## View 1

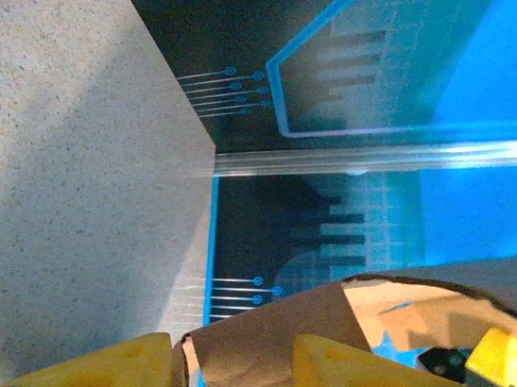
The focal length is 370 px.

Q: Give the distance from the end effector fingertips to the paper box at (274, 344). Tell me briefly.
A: It measures 39 millimetres.
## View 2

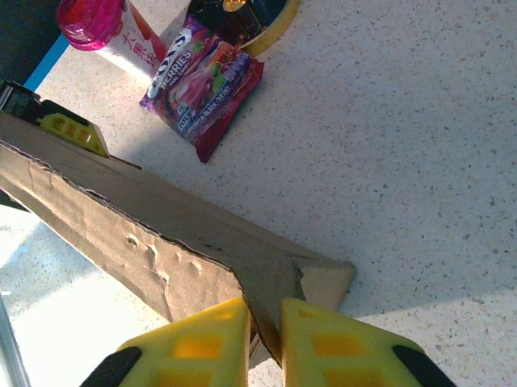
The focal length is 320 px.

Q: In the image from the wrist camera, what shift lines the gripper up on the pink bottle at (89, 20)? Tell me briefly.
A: The offset is 192 millimetres left and 94 millimetres up.
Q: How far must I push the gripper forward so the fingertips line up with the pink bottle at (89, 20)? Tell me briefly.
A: 328 millimetres ahead.
